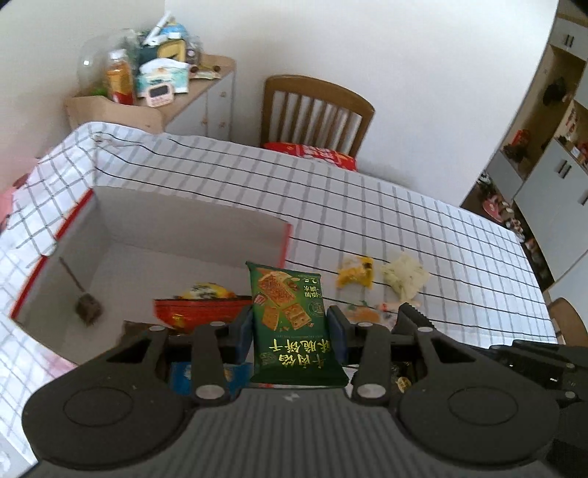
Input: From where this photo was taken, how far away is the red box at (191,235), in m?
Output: 0.344 m
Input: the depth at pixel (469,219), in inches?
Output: 22.8 in
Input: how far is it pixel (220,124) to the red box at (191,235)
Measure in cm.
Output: 82.3 cm
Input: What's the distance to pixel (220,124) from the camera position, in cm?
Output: 100.1 cm
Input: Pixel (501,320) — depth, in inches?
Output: 15.8 in
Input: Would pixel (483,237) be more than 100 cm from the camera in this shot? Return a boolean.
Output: False
